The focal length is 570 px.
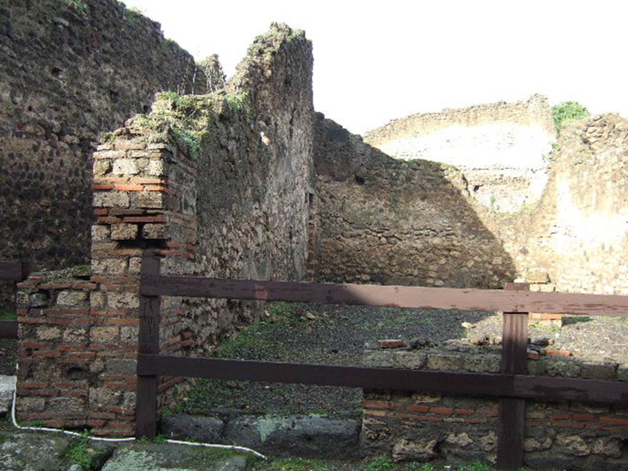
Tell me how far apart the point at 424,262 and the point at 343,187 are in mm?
2608

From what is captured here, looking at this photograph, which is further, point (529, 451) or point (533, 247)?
point (533, 247)

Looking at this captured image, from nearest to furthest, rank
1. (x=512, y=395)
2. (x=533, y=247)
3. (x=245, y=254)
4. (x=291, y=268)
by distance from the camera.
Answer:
(x=512, y=395) < (x=245, y=254) < (x=291, y=268) < (x=533, y=247)

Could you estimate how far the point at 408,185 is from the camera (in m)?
13.6

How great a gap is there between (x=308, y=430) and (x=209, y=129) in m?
3.26

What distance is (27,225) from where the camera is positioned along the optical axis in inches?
356

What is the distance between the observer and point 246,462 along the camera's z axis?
3.81m

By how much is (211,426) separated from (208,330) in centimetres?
185

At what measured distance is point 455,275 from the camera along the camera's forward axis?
13133mm

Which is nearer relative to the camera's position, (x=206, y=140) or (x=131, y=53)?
(x=206, y=140)

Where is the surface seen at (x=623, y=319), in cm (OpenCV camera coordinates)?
(514, 139, 946)

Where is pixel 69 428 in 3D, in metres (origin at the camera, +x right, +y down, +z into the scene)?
(-1.83, 1.45, 4.25)

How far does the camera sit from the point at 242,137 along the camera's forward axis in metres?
7.43

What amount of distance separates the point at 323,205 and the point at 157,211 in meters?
9.20

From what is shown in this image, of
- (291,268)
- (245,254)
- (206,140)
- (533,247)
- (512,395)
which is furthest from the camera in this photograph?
(533,247)

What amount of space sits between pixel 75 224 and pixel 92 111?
2.26 metres

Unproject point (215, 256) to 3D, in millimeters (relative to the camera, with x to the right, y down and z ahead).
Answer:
(-1080, 232, 6250)

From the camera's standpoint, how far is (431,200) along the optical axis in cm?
1350

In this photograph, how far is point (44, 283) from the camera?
4.35 m

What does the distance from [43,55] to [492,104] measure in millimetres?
18377

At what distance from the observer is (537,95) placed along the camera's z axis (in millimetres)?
22484

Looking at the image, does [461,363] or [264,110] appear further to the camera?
[264,110]

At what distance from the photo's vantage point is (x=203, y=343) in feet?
19.0
